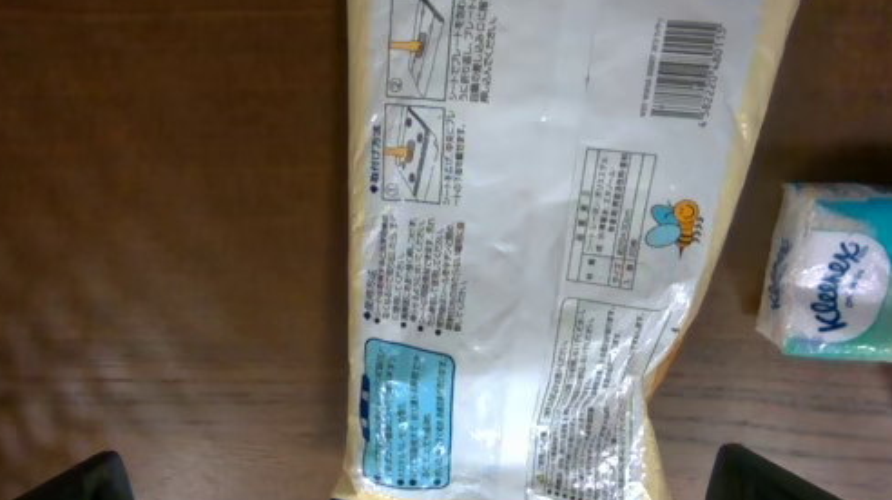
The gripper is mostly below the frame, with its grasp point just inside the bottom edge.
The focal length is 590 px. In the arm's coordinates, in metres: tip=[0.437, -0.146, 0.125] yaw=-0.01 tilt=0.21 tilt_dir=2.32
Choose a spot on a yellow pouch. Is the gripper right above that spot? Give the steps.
Yellow pouch: pixel (548, 258)
Spot straight below the gripper: (465, 285)
Error right in the picture ≈ 0.026 m
Error up in the picture ≈ 0.011 m
Picture right, in the arm's axes = (cos(yaw), sin(yaw)) = (cos(-0.01), sin(-0.01)) = (1.000, -0.010)
Picture up, in the arm's axes = (-sin(yaw), cos(yaw)) = (0.010, 1.000)
Move = error right × picture right + error up × picture up = 0.026 × (1.000, -0.010) + 0.011 × (0.010, 1.000) = (0.026, 0.011) m
Goal = tip + move = (0.437, -0.146) + (0.026, 0.011) = (0.463, -0.135) m
Distance to move = √(0.026² + 0.011²) = 0.028 m
Lined up (within 0.02 m)? 0.028 ≥ 0.02, so no
